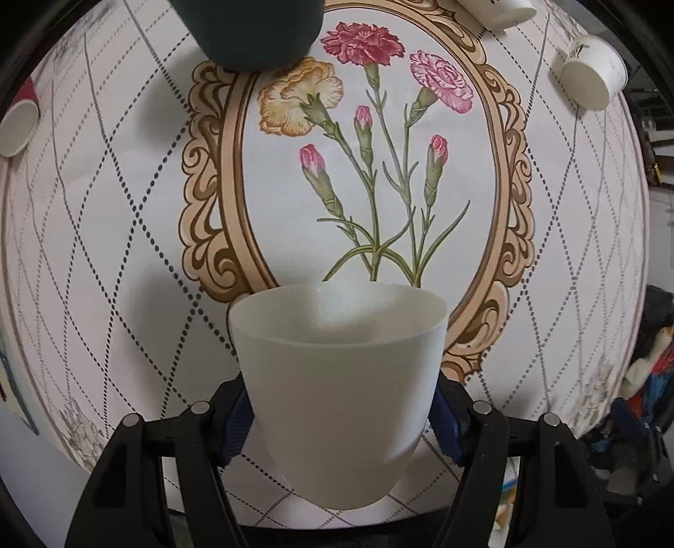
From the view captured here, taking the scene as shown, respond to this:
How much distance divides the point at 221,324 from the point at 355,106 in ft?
0.458

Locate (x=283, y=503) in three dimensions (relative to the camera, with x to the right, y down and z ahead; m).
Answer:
(-0.050, 0.194, 0.167)

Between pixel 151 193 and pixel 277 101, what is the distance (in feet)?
0.286

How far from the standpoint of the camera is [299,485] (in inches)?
3.34

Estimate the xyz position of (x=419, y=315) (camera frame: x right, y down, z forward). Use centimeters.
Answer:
(3.7, 1.3, 11.4)

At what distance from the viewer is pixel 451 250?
5.30 inches

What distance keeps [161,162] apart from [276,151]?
70mm

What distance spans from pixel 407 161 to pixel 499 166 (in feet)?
0.214

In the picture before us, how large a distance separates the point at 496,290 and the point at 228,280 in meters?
0.159

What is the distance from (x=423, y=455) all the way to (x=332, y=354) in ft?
0.567

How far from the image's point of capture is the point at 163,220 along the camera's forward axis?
116 mm

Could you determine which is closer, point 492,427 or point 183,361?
point 492,427

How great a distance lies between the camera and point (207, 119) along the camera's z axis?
10.7cm

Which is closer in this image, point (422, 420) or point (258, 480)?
point (422, 420)

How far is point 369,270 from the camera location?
133mm

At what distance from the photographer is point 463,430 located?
0.067 meters

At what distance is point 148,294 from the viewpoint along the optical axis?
0.406 ft

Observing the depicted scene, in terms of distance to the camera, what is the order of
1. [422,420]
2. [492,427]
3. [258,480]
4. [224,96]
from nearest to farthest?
[492,427] < [422,420] < [224,96] < [258,480]

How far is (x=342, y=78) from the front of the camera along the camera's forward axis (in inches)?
4.29

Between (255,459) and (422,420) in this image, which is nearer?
(422,420)

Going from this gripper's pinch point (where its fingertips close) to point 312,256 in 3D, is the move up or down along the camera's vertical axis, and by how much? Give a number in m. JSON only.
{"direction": "up", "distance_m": 0.050}

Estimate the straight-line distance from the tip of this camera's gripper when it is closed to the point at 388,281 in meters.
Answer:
0.046

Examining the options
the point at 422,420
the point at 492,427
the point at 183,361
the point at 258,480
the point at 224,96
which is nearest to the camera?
the point at 492,427

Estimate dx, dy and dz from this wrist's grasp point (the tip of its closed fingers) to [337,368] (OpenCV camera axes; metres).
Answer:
(0.000, -0.014, -0.068)

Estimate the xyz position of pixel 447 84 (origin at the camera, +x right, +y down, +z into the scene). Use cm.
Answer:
(6.7, -12.5, 11.3)

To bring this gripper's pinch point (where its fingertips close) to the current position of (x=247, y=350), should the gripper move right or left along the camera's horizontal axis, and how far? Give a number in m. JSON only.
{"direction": "left", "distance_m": 0.027}

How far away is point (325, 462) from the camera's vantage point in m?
0.074
